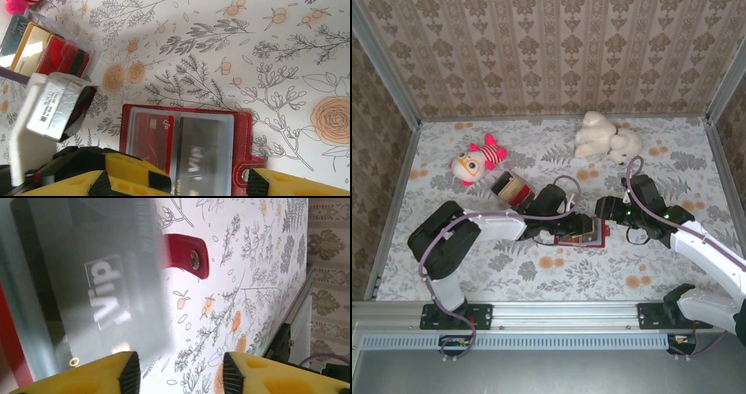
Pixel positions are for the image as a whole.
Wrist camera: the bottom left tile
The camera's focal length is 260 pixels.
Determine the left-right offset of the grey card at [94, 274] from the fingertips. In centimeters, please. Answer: 3.7 cm to the left.
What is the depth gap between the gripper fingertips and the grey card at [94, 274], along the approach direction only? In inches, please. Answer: 1.2 in.
